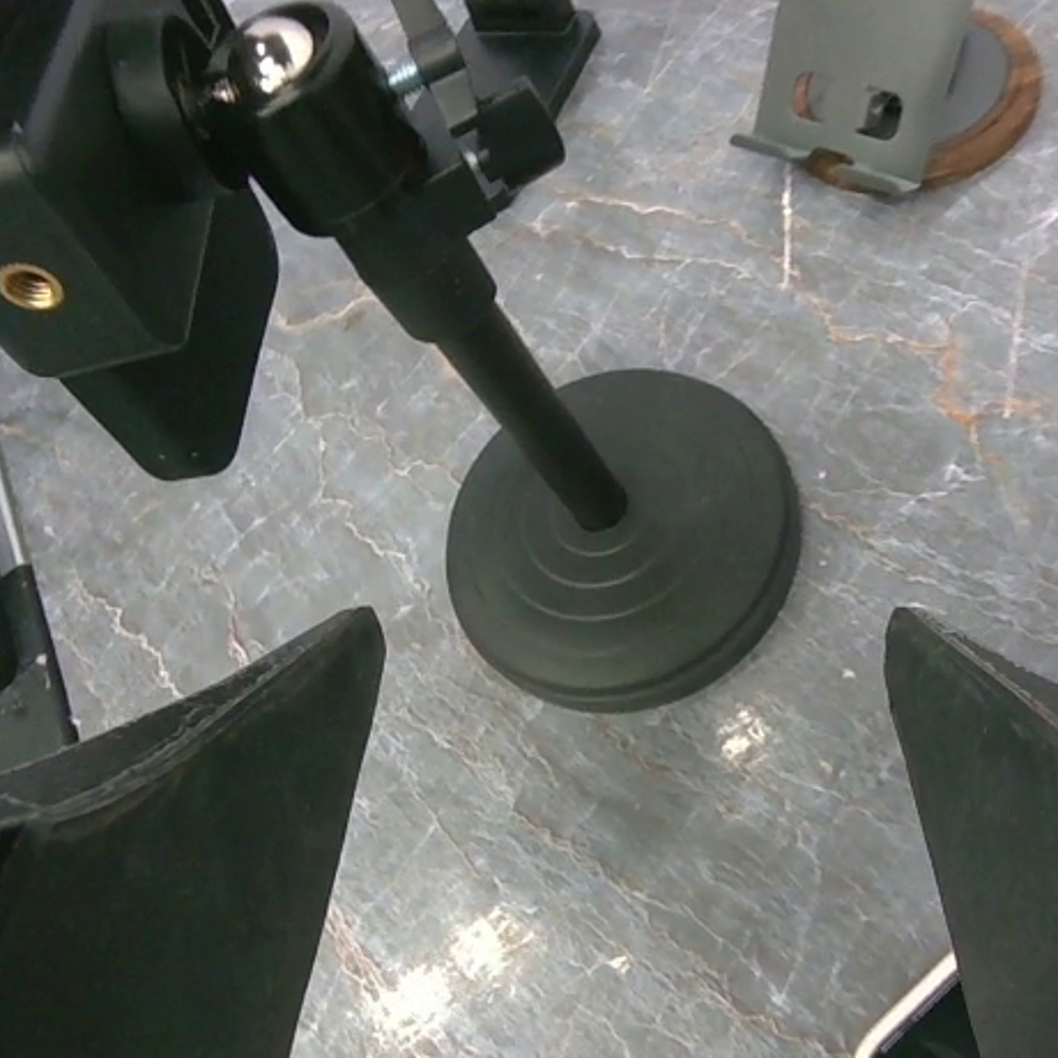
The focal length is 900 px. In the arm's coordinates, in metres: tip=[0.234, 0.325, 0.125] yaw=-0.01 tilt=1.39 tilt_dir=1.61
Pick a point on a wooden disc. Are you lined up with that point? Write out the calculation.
Wooden disc: at (978, 148)
Going straight down, the gripper lands at: (743, 782)
Offset right in the picture: about 0.097 m
Offset up in the picture: about 0.204 m
Picture right, in the arm's axes = (cos(yaw), sin(yaw)) = (cos(-0.01), sin(-0.01)) = (1.000, -0.010)
Picture up, in the arm's axes = (-sin(yaw), cos(yaw)) = (0.010, 1.000)
Move = offset right * picture right + offset up * picture up = 0.097 * (1.000, -0.010) + 0.204 * (0.010, 1.000) = (0.099, 0.203) m
Target = tip + move = (0.234, 0.325) + (0.099, 0.203) = (0.333, 0.528) m
Length of the move = sqrt(0.099^2 + 0.203^2) = 0.226 m
Lined up (within 0.02 m)? 0.226 >= 0.02, so no
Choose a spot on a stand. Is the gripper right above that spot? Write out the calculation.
Stand: at (895, 97)
Going straight down, the gripper lands at: (743, 782)
Offset right in the picture: about 0.071 m
Offset up in the picture: about 0.213 m
Picture right, in the arm's axes = (cos(yaw), sin(yaw)) = (cos(-0.01), sin(-0.01)) = (1.000, -0.010)
Picture up, in the arm's axes = (-sin(yaw), cos(yaw)) = (0.010, 1.000)
Move = offset right * picture right + offset up * picture up = 0.071 * (1.000, -0.010) + 0.213 * (0.010, 1.000) = (0.073, 0.212) m
Target = tip + move = (0.234, 0.325) + (0.073, 0.212) = (0.307, 0.537) m
Length of the move = sqrt(0.073^2 + 0.212^2) = 0.224 m
Lined up (within 0.02 m)? 0.224 >= 0.02, so no
